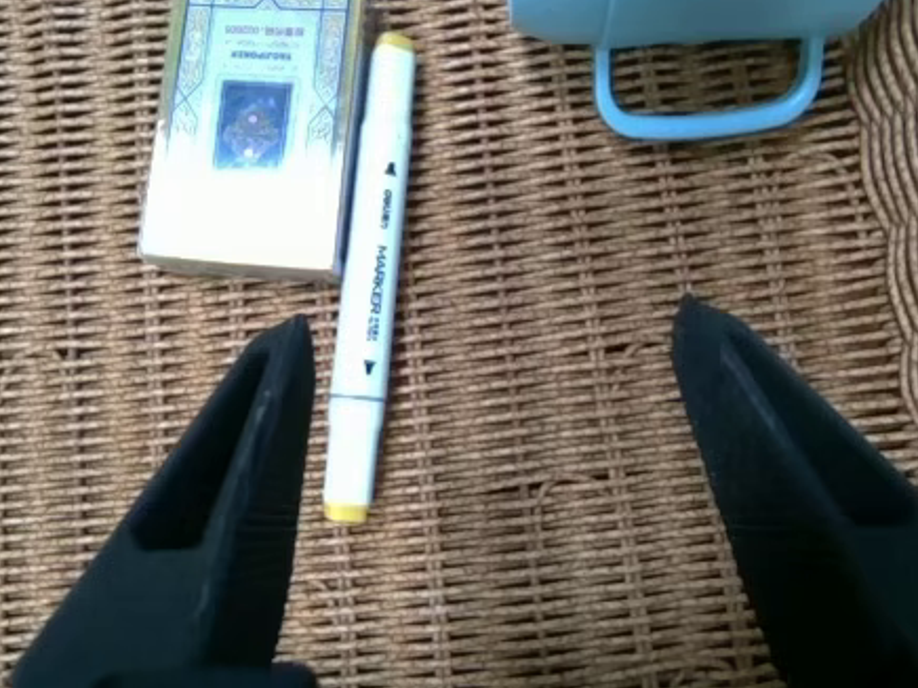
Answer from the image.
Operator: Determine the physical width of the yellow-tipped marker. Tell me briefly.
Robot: 0.016 meters, roughly.
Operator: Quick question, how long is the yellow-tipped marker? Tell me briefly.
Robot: Approximately 0.150 meters.
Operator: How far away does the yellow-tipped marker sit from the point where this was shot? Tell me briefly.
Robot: I'd say 0.209 meters.
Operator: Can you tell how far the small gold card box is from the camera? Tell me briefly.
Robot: It's about 0.208 meters away.
